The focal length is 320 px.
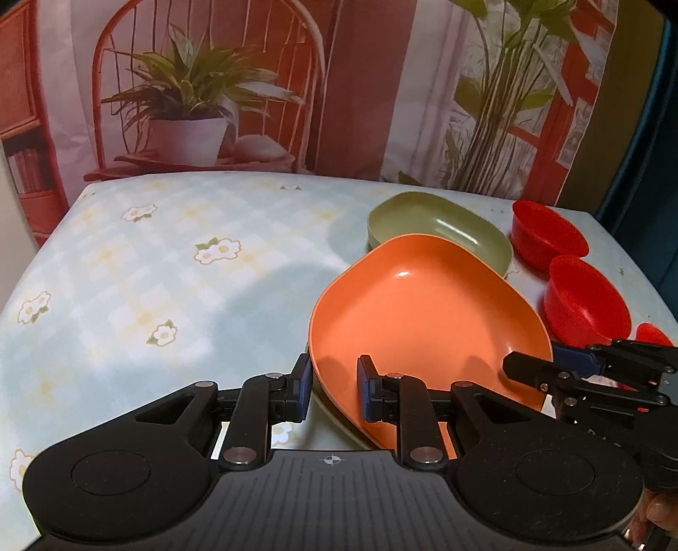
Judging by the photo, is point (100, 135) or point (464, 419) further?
point (100, 135)

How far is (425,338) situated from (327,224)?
6.77 inches

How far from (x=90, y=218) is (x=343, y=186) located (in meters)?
0.33

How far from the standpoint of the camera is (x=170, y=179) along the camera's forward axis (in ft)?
1.23

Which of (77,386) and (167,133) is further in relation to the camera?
(167,133)

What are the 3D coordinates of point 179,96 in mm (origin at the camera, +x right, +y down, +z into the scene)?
(-226, -284, 379)

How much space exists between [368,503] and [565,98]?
0.62 m

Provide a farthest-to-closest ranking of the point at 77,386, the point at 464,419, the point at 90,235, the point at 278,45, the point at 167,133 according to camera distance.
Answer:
the point at 167,133, the point at 278,45, the point at 90,235, the point at 77,386, the point at 464,419

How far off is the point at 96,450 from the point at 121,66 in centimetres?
53.2

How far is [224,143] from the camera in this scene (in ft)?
1.45

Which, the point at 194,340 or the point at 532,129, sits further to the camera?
the point at 532,129

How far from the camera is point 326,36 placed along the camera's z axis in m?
0.34

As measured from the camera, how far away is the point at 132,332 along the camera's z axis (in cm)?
20.4

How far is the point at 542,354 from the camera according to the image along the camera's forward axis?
16.9 centimetres

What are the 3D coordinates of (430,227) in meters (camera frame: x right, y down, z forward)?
(0.110, -0.063, 0.336)

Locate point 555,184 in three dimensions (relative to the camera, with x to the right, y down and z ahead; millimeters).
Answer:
(436, -195, 484)

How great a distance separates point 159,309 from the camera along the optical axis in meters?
0.22

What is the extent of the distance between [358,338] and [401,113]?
0.38 m

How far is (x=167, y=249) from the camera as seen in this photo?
272mm

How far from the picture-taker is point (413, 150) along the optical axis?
1.527ft

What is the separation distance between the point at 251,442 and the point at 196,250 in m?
0.25

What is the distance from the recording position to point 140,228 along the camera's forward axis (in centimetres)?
29.3

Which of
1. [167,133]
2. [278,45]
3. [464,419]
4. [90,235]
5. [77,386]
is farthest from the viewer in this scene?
[167,133]
